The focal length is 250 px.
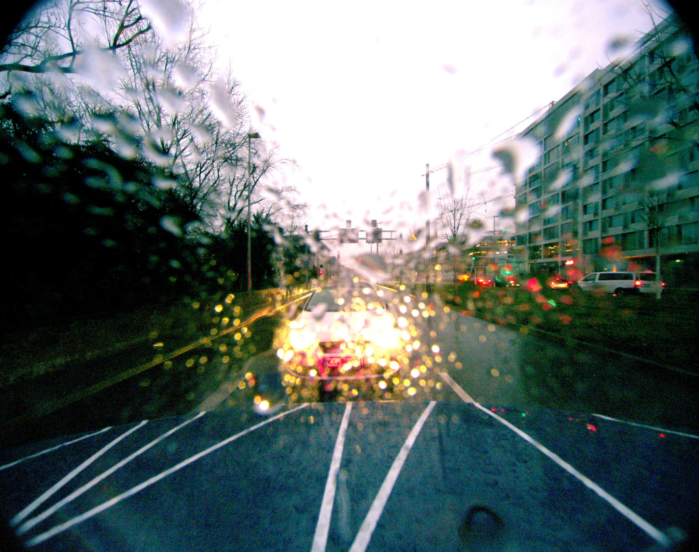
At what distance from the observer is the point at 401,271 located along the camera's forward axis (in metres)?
28.7

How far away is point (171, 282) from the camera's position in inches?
315

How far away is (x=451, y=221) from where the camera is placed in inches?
569

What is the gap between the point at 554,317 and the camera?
8.60m

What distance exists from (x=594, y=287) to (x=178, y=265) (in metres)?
27.1

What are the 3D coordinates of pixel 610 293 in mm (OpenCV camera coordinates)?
(19024, 1049, 17972)

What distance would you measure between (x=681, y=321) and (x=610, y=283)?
1398 cm

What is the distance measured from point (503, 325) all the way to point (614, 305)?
8.56m

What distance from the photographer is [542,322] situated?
24.0 feet

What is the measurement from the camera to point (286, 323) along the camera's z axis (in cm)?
913

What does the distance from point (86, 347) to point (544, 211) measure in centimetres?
6597

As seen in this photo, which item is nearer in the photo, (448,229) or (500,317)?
(500,317)

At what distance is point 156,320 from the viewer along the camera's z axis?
5.79m

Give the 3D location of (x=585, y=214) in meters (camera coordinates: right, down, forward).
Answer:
(38.04, -10.35, 39.76)

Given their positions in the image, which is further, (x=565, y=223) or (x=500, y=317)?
(x=565, y=223)

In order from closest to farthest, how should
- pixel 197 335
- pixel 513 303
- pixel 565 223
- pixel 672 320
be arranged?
pixel 197 335 < pixel 672 320 < pixel 513 303 < pixel 565 223

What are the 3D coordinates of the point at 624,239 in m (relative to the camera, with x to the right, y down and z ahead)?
(38.15, -5.50, 34.19)

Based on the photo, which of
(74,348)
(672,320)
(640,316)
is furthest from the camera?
(640,316)

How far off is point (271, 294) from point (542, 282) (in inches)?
1041

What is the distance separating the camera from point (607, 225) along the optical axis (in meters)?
36.1

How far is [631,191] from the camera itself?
33299 mm

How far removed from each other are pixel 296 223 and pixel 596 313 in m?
28.7

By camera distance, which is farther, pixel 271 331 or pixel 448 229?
pixel 448 229
